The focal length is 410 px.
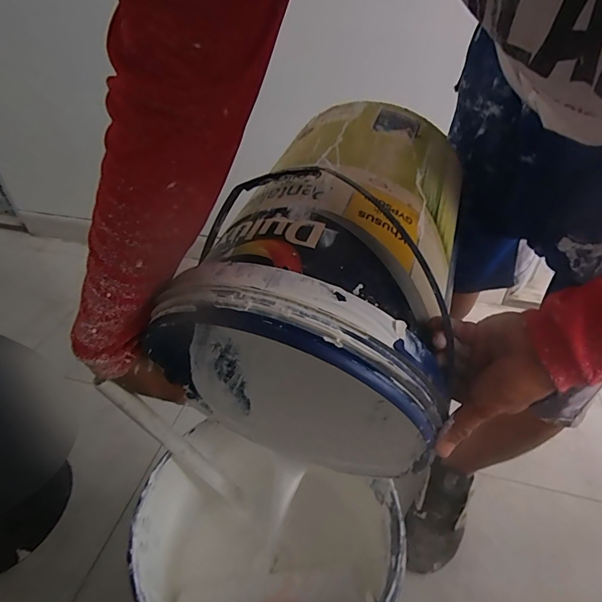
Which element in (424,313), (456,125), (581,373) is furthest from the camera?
(456,125)

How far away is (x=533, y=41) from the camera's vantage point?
214 millimetres

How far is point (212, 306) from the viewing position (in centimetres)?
31.8

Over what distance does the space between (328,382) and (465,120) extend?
404mm

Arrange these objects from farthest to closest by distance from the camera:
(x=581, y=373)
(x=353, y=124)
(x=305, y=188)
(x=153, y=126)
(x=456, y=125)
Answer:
(x=456, y=125) → (x=353, y=124) → (x=305, y=188) → (x=581, y=373) → (x=153, y=126)

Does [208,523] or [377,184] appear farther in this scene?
[208,523]

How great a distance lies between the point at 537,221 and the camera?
48.7 cm

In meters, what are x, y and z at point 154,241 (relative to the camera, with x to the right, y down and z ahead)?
(-0.112, -0.045, 0.312)

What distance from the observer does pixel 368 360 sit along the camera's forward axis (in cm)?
30.2

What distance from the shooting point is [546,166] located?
0.469 metres

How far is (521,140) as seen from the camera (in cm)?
48.6

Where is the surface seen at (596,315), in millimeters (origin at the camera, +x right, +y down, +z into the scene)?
(212, 10, 293)

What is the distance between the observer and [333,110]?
52.3 centimetres

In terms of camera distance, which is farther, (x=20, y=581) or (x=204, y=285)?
(x=20, y=581)

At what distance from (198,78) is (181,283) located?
0.570ft

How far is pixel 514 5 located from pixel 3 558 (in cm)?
102.9

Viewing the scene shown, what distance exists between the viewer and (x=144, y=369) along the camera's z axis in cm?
41.5

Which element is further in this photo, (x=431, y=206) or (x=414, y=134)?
(x=414, y=134)

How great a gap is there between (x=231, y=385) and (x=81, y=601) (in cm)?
52.0

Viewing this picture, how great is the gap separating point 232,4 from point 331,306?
191 millimetres

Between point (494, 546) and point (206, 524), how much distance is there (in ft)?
1.824

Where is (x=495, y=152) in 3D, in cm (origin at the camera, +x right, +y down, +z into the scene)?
(25.3, -19.4, 53.1)

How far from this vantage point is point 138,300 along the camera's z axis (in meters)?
0.356
